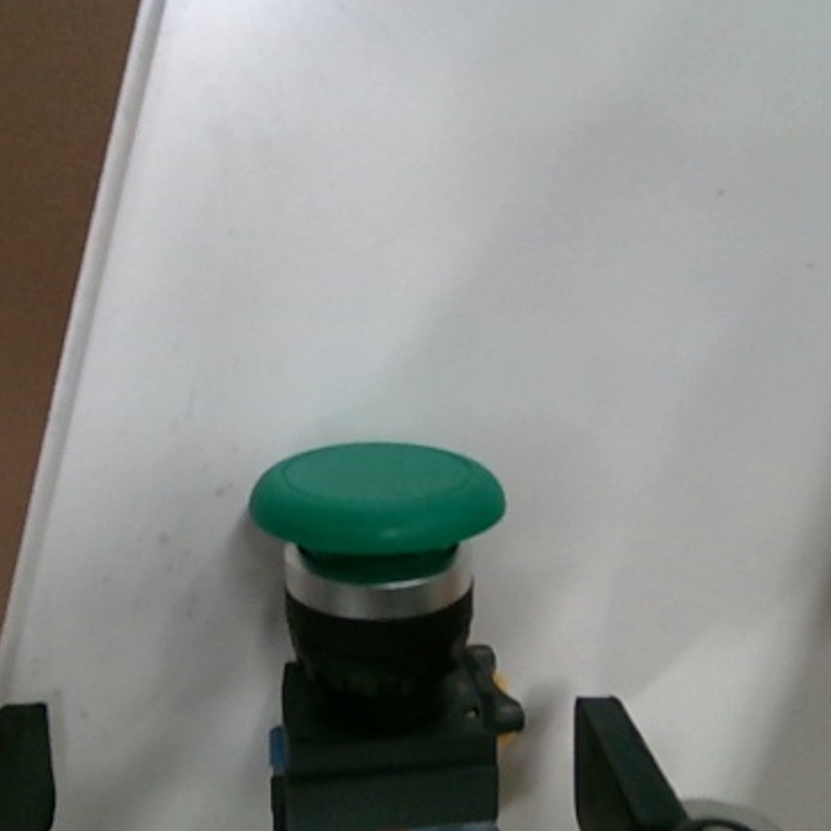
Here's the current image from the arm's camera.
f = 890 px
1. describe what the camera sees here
A green mushroom-head push button with a silver collar and black body sits on a whitish surface, with dark gripper fingers at the lower edge and a brown area at the left.
2. Fingertips to the button at x=377, y=643, what's the distance?
~47 millimeters
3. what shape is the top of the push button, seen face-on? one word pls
Round
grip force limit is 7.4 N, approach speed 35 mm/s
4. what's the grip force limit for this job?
The grip force limit is 7.4 N.
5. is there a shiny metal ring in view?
Yes, there's a silver metal ring in view.
